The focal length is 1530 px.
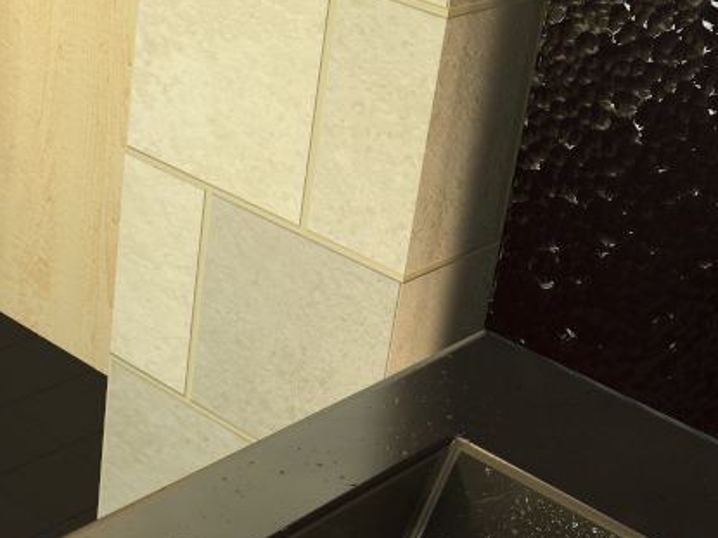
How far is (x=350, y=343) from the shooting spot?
181cm

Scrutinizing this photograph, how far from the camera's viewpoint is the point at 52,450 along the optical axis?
2.42 metres

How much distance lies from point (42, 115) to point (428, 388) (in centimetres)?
152

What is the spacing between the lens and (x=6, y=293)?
2.79 metres

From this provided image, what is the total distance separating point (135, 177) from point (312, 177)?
31 cm

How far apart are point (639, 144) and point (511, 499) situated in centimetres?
51

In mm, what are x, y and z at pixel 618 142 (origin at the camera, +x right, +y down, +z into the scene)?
(255, -125, 1537)

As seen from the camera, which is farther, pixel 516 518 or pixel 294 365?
pixel 294 365

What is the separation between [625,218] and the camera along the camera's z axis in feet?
5.10

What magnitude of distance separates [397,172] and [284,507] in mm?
706

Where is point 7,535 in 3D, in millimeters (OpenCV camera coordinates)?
(-512, 389, 2207)

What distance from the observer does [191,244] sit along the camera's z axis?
195cm

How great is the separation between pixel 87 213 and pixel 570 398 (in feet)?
4.85

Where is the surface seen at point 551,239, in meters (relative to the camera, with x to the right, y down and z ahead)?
(0.20, -0.03, 1.62)

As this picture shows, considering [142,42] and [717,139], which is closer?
[717,139]

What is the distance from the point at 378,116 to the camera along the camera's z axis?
170 centimetres

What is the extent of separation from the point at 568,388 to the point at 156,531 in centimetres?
41

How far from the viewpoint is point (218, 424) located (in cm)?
200

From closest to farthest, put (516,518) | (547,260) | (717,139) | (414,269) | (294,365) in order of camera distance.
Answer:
(516,518) < (717,139) < (547,260) < (414,269) < (294,365)

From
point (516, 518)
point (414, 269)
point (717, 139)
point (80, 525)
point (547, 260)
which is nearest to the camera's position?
point (516, 518)

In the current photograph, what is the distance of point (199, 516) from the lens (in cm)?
104

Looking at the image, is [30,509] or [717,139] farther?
[30,509]

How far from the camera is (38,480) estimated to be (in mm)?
2344
